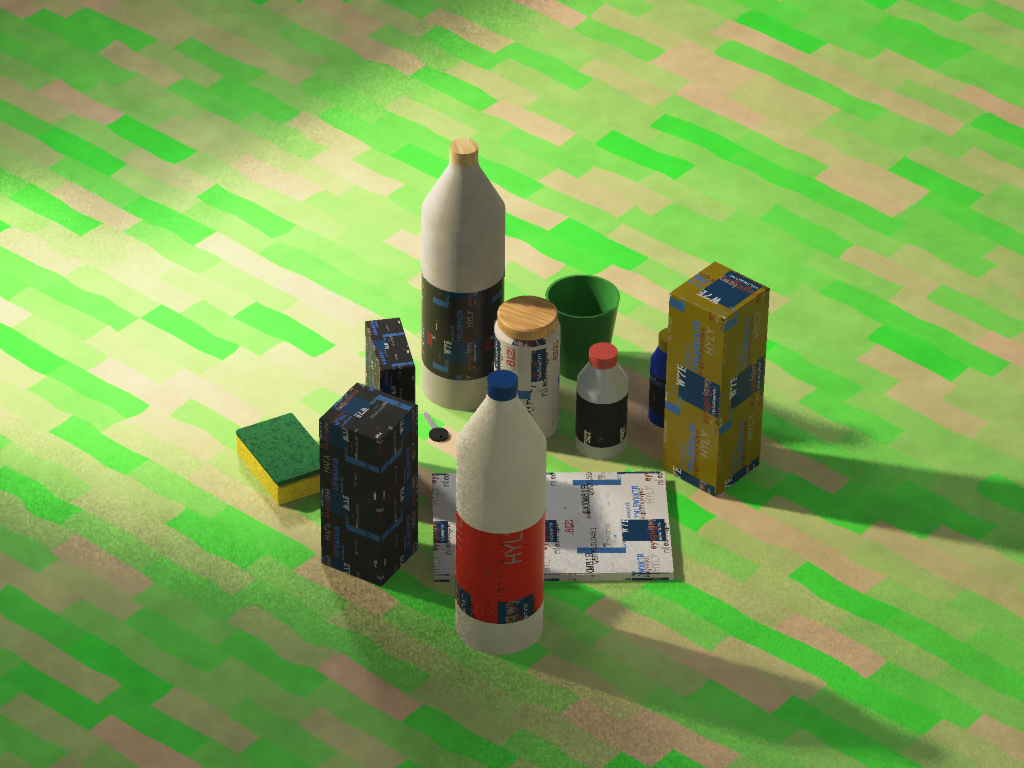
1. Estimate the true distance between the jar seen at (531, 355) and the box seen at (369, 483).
0.28 m
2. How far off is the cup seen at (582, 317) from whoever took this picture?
4.63 m
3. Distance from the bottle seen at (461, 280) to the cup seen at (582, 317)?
0.16 m
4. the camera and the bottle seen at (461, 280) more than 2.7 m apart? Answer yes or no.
Yes
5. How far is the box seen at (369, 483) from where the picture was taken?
4.34 m
